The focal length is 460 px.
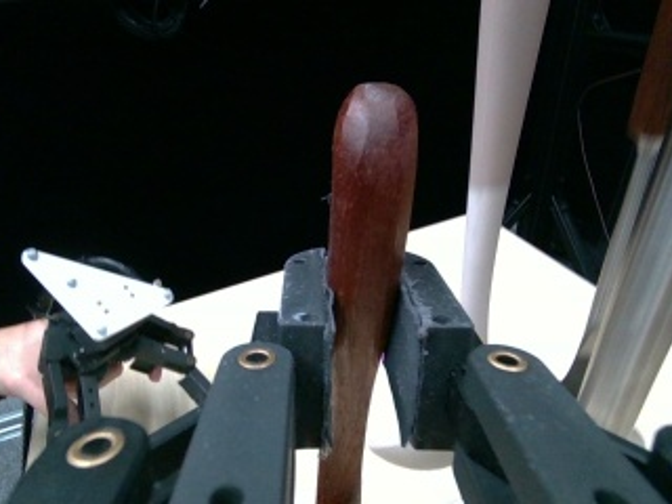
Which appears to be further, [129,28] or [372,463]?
[129,28]

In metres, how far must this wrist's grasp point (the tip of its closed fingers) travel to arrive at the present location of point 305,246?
1.279

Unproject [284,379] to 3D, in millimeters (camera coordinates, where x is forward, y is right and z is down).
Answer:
(64, -7, 18)

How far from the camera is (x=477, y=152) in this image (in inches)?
6.41

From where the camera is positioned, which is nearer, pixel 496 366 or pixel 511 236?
pixel 496 366

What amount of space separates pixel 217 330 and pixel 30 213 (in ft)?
2.640

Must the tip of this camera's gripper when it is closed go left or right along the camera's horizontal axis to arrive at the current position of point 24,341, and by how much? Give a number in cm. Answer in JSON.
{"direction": "left", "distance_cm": 23.9}

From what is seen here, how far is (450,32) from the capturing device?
4.031ft

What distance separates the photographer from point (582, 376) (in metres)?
0.169

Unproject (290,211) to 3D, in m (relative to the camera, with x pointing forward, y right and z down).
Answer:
(1.304, -0.130, -0.117)

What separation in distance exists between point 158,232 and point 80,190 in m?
0.213

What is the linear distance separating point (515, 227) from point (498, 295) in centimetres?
108.8

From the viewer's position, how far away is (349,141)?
0.075 meters

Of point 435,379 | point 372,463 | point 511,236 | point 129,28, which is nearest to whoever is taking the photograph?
point 435,379

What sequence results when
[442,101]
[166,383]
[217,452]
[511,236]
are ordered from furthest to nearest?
[442,101], [511,236], [166,383], [217,452]

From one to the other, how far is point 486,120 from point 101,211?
44.52 inches

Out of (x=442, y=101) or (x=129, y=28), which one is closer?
(x=129, y=28)

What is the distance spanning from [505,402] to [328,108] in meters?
1.202

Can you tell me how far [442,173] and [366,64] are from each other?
44.7 centimetres

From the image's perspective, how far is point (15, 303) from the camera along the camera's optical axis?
1.124 metres

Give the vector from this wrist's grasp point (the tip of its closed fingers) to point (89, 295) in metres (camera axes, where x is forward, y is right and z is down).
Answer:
(0.178, -0.165, 0.022)

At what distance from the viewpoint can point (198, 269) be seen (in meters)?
1.285

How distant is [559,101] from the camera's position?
127.9 cm

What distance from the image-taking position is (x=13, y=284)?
109.7cm

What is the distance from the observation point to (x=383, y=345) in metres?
0.091

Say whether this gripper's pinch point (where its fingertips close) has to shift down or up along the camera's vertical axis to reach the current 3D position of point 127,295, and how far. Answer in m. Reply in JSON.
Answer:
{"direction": "down", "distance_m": 0.023}

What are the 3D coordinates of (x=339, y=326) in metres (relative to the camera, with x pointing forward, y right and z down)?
(0.088, 0.000, 0.014)
